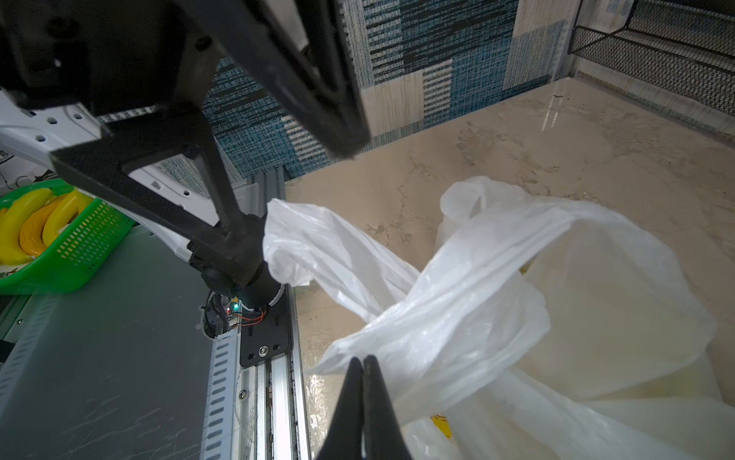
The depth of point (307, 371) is 13.2 in.
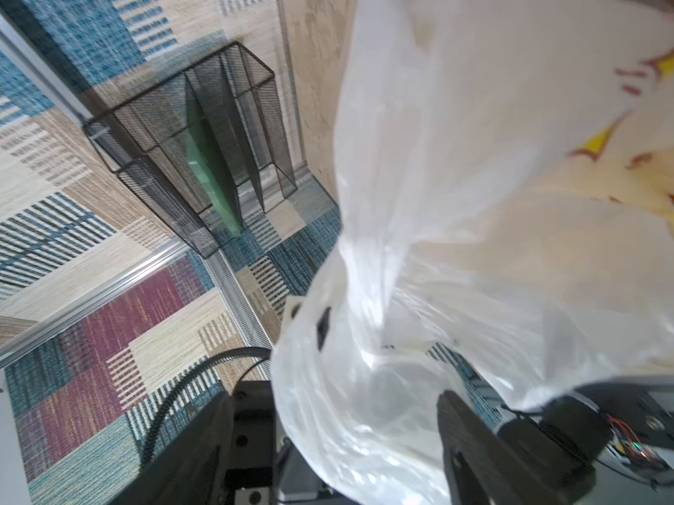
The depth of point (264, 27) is 21.9 in.
